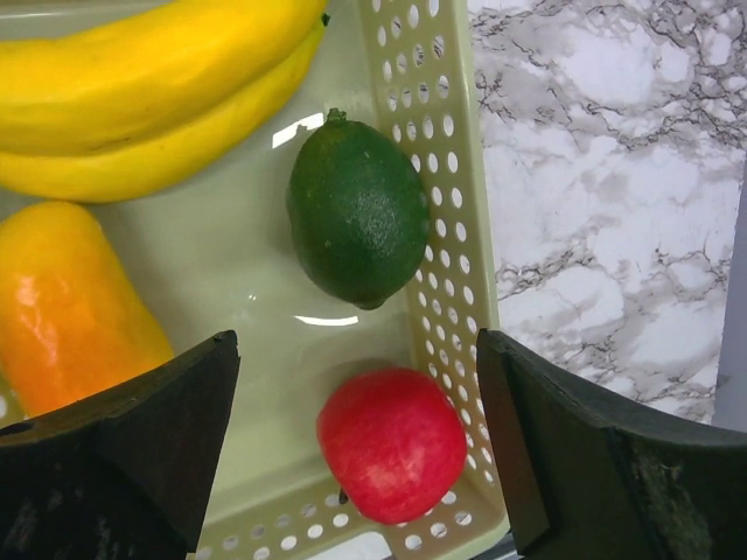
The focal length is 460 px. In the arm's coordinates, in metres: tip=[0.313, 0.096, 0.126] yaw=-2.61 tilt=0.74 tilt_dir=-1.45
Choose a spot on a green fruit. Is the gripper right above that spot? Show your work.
Green fruit: at (356, 201)
Spot straight below the gripper: (300, 282)
Error right in the picture ≈ 0.013 m
Error up in the picture ≈ 0.044 m
Picture right, in the arm's axes = (cos(yaw), sin(yaw)) = (cos(-2.61), sin(-2.61)) = (-0.862, -0.507)
Picture up, in the arm's axes = (-sin(yaw), cos(yaw)) = (0.507, -0.862)
Move = error right · picture right + error up · picture up = 0.013 · (-0.862, -0.507) + 0.044 · (0.507, -0.862) = (0.011, -0.045) m
Goal = tip + move = (0.313, 0.096) + (0.011, -0.045) = (0.324, 0.051) m
Distance to move = √(0.011² + (-0.045)²) = 0.046 m
Lined up (within 0.02 m)? 0.046 ≥ 0.02, so no
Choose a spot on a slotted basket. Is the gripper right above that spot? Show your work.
Slotted basket: at (203, 245)
Spot straight below the gripper: (300, 282)
Error right in the picture ≈ -0.047 m
Error up in the picture ≈ 0.023 m
Picture right, in the arm's axes = (cos(yaw), sin(yaw)) = (cos(-2.61), sin(-2.61)) = (-0.862, -0.507)
Picture up, in the arm's axes = (-sin(yaw), cos(yaw)) = (0.507, -0.862)
Move = error right · picture right + error up · picture up = -0.047 · (-0.862, -0.507) + 0.023 · (0.507, -0.862) = (0.052, 0.004) m
Goal = tip + move = (0.313, 0.096) + (0.052, 0.004) = (0.365, 0.100) m
Distance to move = √(0.052² + 0.004²) = 0.052 m
Lined up (within 0.02 m)? 0.052 ≥ 0.02, so no
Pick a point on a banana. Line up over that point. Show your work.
Banana: at (131, 172)
Spot straight below the gripper: (300, 282)
Error right in the picture ≈ -0.070 m
Error up in the picture ≈ 0.058 m
Picture right, in the arm's axes = (cos(yaw), sin(yaw)) = (cos(-2.61), sin(-2.61)) = (-0.862, -0.507)
Picture up, in the arm's axes = (-sin(yaw), cos(yaw)) = (0.507, -0.862)
Move = error right · picture right + error up · picture up = -0.070 · (-0.862, -0.507) + 0.058 · (0.507, -0.862) = (0.090, -0.015) m
Goal = tip + move = (0.313, 0.096) + (0.090, -0.015) = (0.403, 0.081) m
Distance to move = √(0.090² + (-0.015)²) = 0.091 m
Lined up already (within 0.02 m)? 0.091 ≥ 0.02, so no
